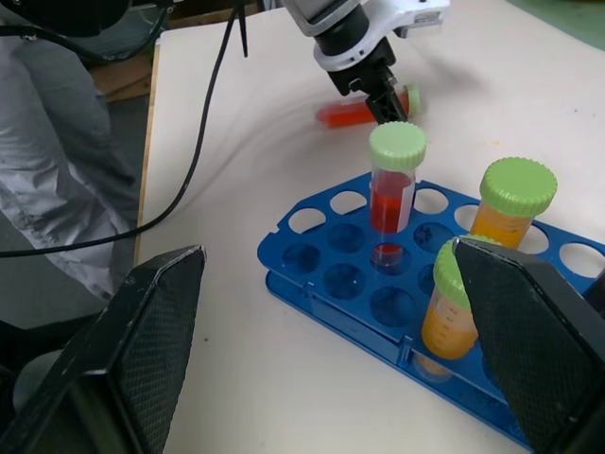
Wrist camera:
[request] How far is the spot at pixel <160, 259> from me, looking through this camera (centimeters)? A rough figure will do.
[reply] 8 cm
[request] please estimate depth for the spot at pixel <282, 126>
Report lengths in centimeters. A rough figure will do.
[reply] 43 cm
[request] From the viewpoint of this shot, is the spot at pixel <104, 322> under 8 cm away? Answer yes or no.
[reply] yes
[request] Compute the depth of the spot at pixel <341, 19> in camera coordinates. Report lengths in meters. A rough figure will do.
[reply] 0.30 m
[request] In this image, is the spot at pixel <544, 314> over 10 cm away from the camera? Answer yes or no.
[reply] no
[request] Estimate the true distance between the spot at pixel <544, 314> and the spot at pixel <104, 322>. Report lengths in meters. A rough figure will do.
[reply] 0.08 m
